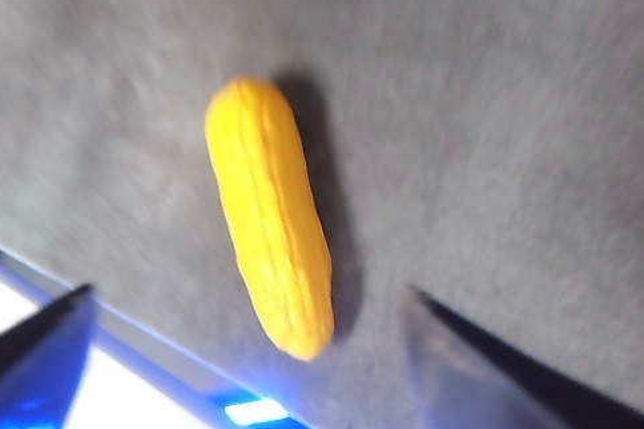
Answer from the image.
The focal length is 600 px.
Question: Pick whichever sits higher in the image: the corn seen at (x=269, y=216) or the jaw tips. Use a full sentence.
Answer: In the image, the corn seen at (x=269, y=216) appears higher than the jaw tips.

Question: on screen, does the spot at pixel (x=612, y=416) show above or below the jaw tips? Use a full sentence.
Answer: In the picture, the spot at pixel (x=612, y=416) is below the jaw tips.

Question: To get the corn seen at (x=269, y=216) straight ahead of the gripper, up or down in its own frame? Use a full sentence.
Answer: For pointing at the corn seen at (x=269, y=216), the required vertical shift in gripper coordinates is down.

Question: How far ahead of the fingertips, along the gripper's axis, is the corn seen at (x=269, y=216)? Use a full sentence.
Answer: In the pointing direction, the distance still to close between the jaws and the corn seen at (x=269, y=216) is 5.6 inches.

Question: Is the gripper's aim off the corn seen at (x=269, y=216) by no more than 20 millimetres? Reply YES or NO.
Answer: NO

